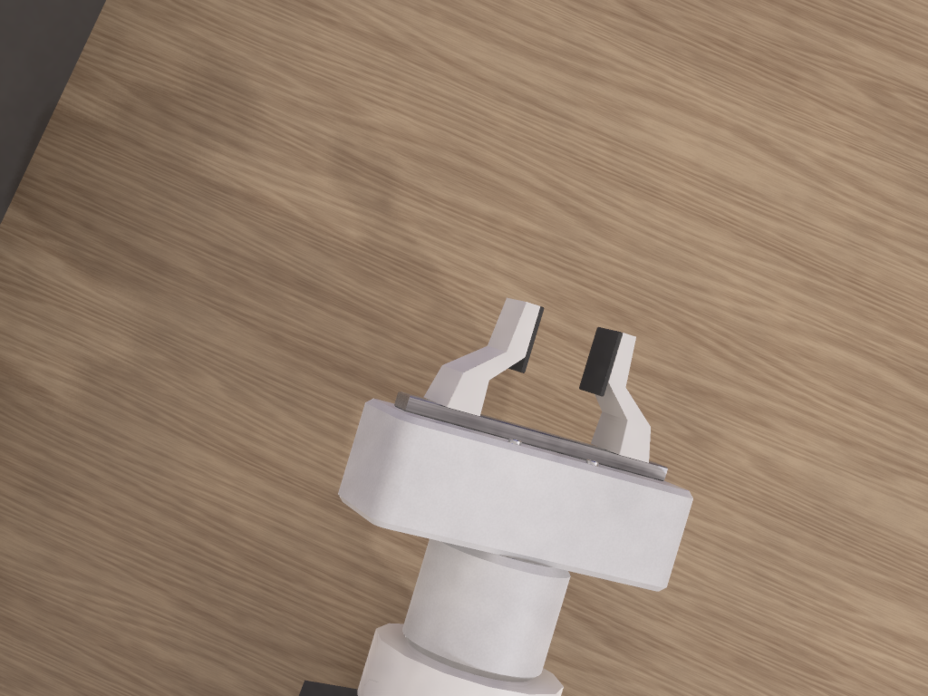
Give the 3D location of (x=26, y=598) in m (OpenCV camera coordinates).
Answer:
(-0.196, 0.113, 0.615)

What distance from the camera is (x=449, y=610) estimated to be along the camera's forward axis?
1.659 feet

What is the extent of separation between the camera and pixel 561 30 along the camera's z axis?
63.4cm

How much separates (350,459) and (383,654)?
7.4cm

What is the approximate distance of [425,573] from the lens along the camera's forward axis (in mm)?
519

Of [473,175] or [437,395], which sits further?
[473,175]

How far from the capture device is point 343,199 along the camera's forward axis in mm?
628

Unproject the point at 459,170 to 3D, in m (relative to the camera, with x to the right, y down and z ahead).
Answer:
(-0.002, -0.081, 0.629)

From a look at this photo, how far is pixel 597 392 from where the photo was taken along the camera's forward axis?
530mm

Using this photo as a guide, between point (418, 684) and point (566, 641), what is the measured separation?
0.13 m

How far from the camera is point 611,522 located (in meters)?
0.52

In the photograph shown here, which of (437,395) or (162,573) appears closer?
(437,395)

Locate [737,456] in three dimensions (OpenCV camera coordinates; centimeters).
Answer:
(12.4, 4.9, 62.0)

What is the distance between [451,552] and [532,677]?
5.7cm

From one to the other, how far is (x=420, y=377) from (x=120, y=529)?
15.2 centimetres

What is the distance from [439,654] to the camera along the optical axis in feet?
1.66

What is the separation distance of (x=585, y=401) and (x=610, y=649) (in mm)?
111

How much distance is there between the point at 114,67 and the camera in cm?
63.3

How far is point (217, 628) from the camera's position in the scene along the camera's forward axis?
614 mm
